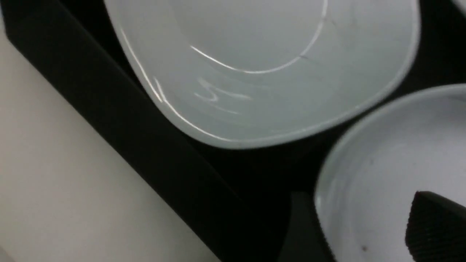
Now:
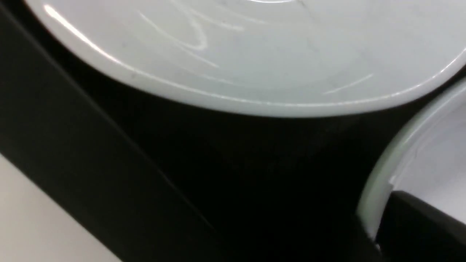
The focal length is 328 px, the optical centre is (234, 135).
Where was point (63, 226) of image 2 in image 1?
[152, 208]
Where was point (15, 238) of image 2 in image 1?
[119, 217]
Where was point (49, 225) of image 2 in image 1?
[143, 208]
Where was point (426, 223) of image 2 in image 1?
on the gripper
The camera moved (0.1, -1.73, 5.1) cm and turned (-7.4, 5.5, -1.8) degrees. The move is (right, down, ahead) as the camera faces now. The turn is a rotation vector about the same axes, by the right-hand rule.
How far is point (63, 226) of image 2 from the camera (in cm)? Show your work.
Same point in image 1: (152, 208)
Lens distortion: small
With the camera's turn undone = (152, 208) rotated by (7.4, -5.5, 1.8) degrees = (118, 163)
Parallax in y = 163 - 226 = -63 px
Pixels from centre = 163 - 135 = 28 px
Depth = (focal length × move down - pixels from centre × move ahead) / parallax = (328 × (-1.73) - 28 × 5.1) / (-63) = (-567.44 - 142.8) / (-63) = -710.24 / (-63) = 11.3 cm
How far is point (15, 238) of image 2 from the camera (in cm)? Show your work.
Same point in image 1: (119, 217)
Lens distortion: small
With the camera's turn undone = (119, 217) rotated by (7.4, -5.5, 1.8) degrees = (84, 171)
Parallax in x = 84 - 15 = 69 px
Pixels from centre = 84 - 234 = -150 px
Depth = (focal length × move right - pixels from centre × move ahead) / parallax = (328 × 0.1 - (-150) × 5.1) / 69 = (32.8 - (-765)) / 69 = 797.8 / 69 = 11.6 cm
